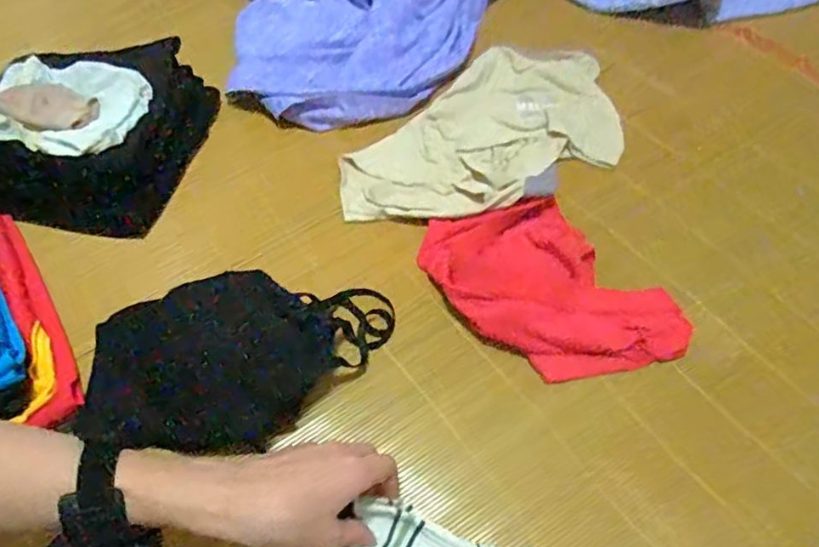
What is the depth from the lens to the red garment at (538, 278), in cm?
56.6
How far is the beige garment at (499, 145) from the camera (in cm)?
66.1
